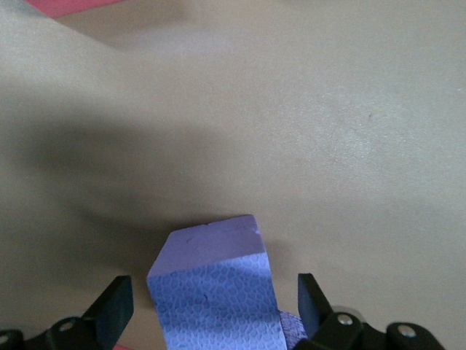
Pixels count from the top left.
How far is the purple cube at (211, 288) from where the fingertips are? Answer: I estimate 3.2 centimeters.
